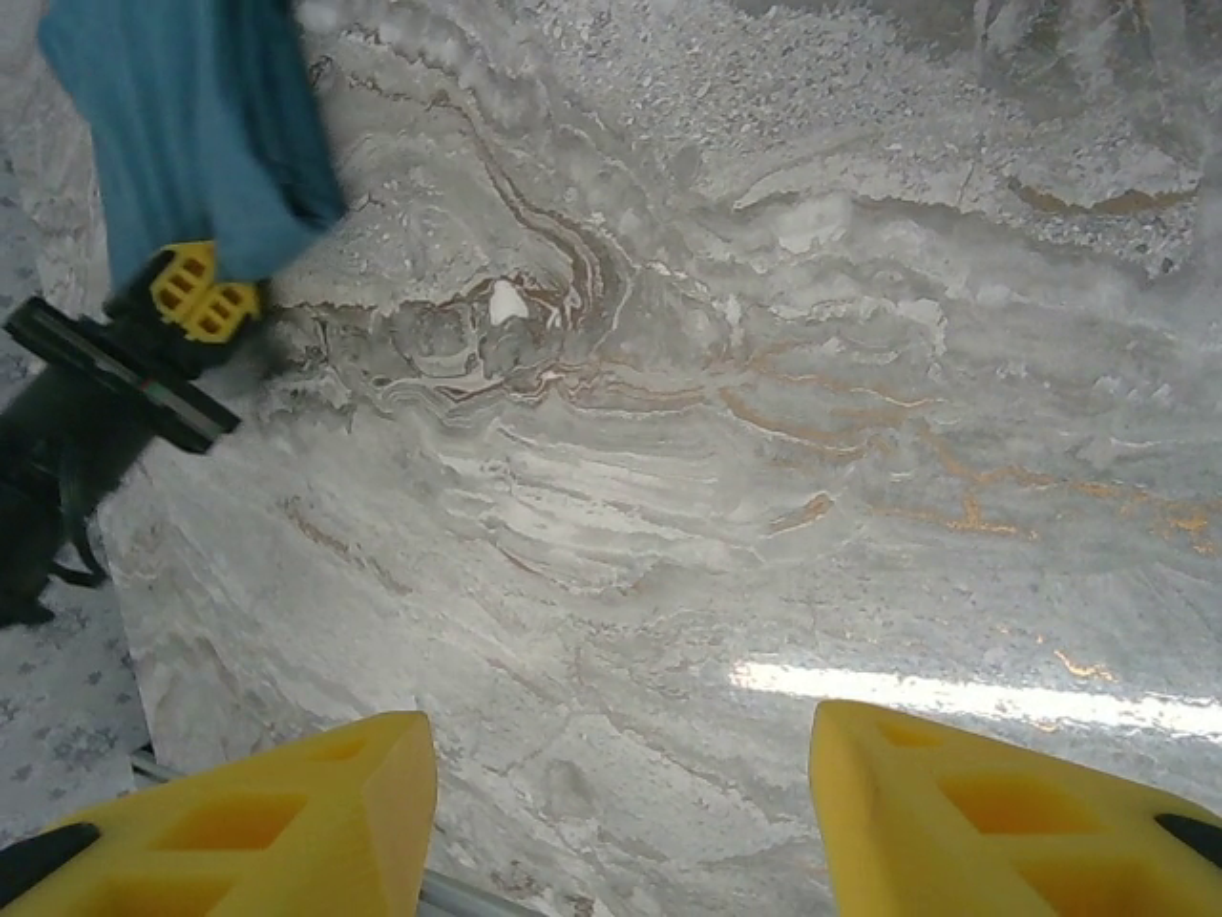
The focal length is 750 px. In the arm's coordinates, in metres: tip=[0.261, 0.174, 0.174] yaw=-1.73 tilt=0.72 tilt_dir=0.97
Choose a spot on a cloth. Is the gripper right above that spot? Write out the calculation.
Cloth: at (193, 96)
Spot straight below the gripper: (956, 507)
Gap right in the image ≈ -0.345 m
Gap up in the image ≈ 0.173 m
Image right, in the arm's axes = (cos(yaw), sin(yaw)) = (cos(-1.73), sin(-1.73)) = (-0.159, -0.987)
Image up, in the arm's axes = (-sin(yaw), cos(yaw)) = (0.987, -0.159)
Move = gap right × image right + gap up × image up = -0.345 × (-0.159, -0.987) + 0.173 × (0.987, -0.159) = (0.226, 0.313) m
New position = tip + move = (0.261, 0.174) + (0.226, 0.313) = (0.487, 0.487) m
Length of the move = √(0.226² + 0.313²) = 0.386 m
Lined up (within 0.02 m)? 0.386 ≥ 0.02, so no
